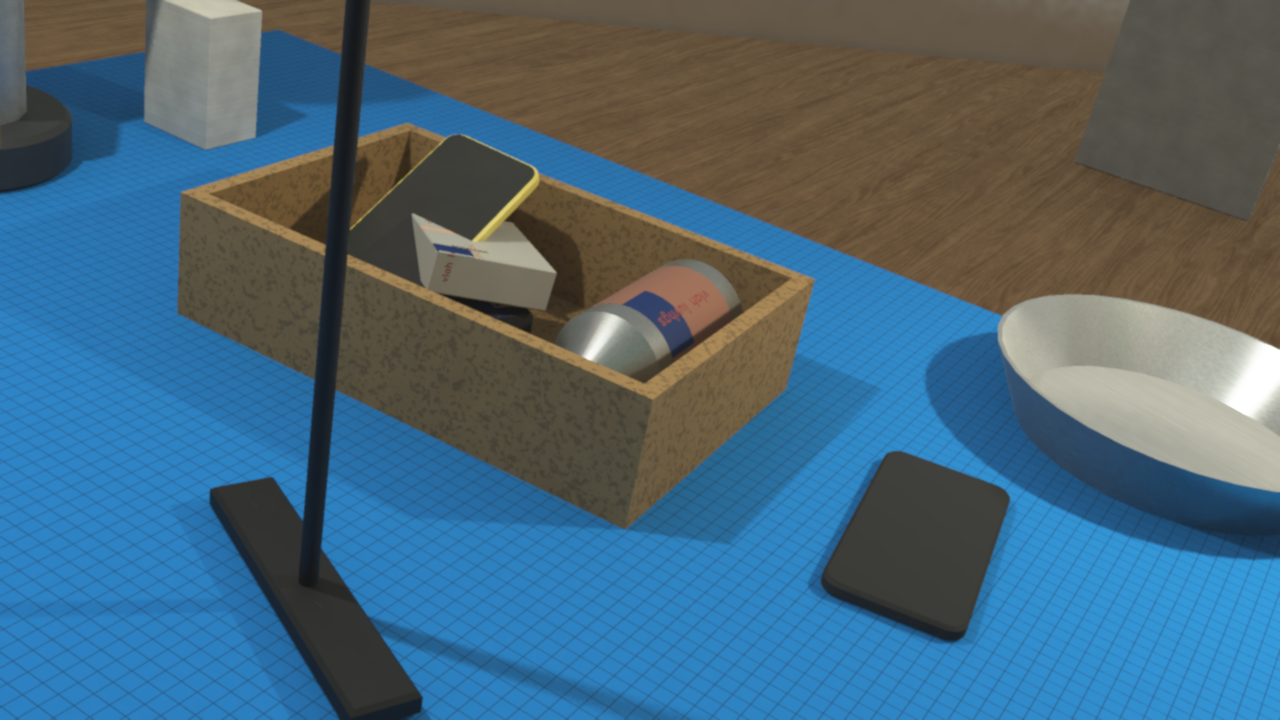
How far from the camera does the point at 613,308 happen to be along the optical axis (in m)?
0.734

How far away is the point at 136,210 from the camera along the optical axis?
35.29 inches

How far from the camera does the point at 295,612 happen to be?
0.564 metres

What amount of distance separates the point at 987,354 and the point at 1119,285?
214.7cm

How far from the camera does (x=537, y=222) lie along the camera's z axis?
2.879 feet

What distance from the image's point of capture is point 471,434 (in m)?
0.707

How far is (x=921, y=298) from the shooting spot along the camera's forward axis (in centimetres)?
100.5

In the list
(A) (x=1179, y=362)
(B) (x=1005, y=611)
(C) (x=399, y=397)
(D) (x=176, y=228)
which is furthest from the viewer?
(A) (x=1179, y=362)

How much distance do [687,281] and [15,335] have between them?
1.197 feet

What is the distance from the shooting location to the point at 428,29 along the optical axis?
368.6 centimetres

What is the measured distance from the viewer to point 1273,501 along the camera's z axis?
751 millimetres

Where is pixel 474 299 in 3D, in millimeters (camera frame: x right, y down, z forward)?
(-93, -34, 776)

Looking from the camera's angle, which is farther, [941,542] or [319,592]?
[941,542]

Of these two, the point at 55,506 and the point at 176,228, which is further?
the point at 176,228

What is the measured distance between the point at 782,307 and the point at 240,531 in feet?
1.056

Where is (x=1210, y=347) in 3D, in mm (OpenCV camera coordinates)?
(390, -9, 941)

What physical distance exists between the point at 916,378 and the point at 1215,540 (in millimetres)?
205
